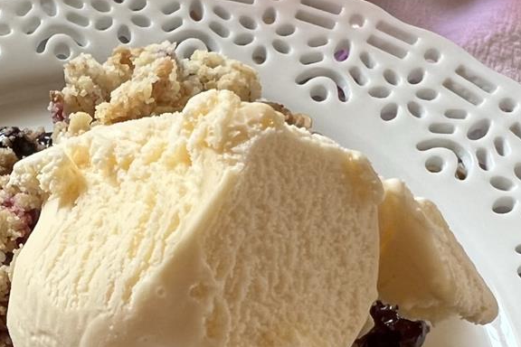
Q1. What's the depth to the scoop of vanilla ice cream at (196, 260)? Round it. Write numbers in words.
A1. Twenty-three centimetres.

